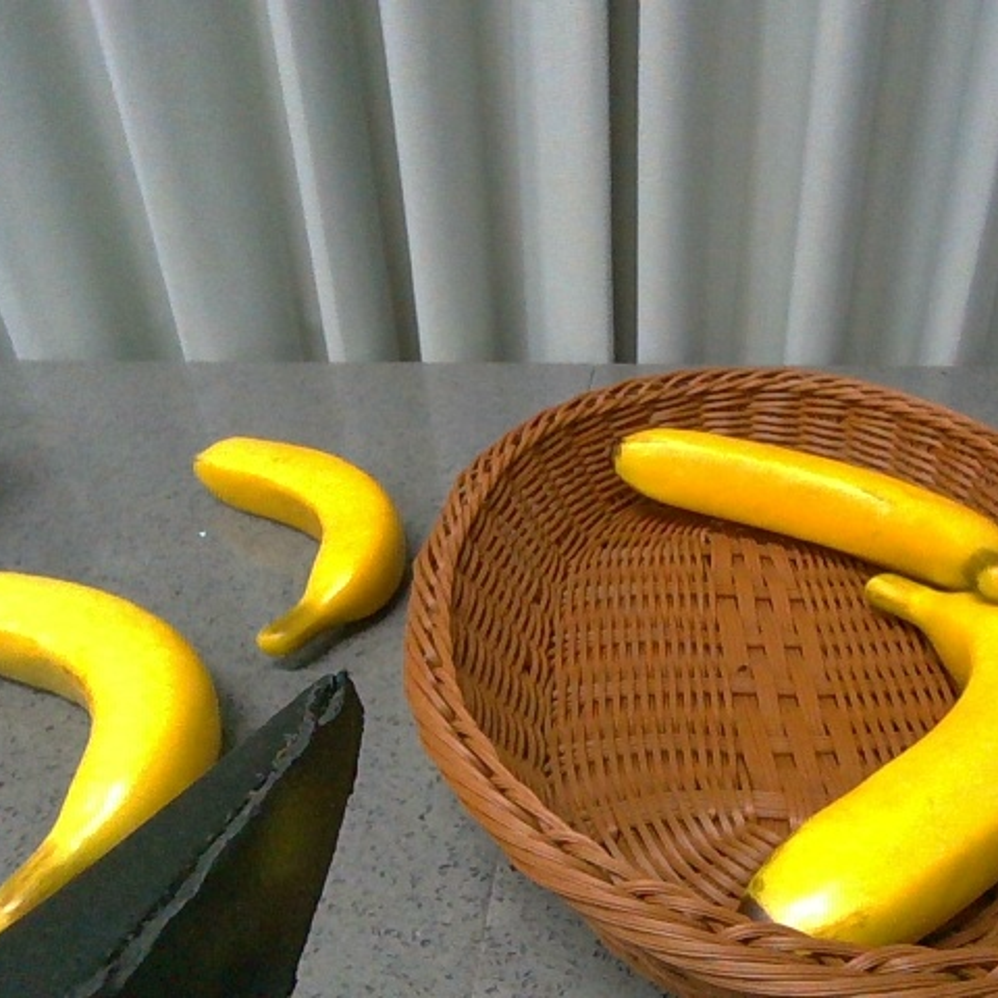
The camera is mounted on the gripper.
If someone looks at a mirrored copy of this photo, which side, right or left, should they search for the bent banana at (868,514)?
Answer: left
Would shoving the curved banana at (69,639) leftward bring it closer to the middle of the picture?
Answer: no
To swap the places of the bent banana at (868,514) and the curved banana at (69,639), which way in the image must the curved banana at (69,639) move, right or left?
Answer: right
